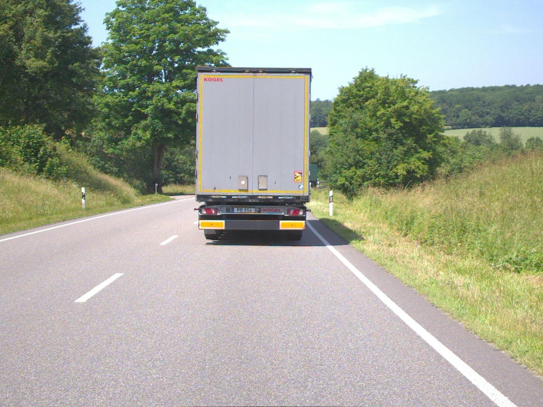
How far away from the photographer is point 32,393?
26.7 ft

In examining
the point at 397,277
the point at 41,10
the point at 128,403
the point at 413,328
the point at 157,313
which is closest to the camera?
the point at 128,403

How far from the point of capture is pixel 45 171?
62599 mm

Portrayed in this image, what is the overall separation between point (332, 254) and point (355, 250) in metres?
0.58

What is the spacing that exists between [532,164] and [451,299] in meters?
23.2

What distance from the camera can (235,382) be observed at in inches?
344

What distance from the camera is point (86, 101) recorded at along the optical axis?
219ft

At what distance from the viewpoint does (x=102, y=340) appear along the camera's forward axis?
1083 cm

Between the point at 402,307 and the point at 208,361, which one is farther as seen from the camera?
the point at 402,307

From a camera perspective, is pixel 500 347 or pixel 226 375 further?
pixel 500 347

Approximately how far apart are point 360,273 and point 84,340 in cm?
845

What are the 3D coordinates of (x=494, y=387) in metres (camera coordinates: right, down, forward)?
(1.65, 1.35, 8.59)

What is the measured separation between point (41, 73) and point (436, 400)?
2398 inches

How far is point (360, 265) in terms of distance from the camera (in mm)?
20449

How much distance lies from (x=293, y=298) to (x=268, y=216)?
13.1m

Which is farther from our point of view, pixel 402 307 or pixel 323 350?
pixel 402 307

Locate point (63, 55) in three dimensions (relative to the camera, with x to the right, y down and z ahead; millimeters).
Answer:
(-11549, -8158, 64351)

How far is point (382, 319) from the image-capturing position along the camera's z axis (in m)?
12.7

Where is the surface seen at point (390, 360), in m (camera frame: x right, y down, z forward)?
(1.00, 1.31, 9.75)

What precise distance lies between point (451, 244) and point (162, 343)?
15535mm

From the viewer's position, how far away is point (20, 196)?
1739 inches

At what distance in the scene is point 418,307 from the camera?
553 inches

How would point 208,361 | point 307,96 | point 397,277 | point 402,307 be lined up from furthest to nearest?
point 307,96 > point 397,277 > point 402,307 > point 208,361
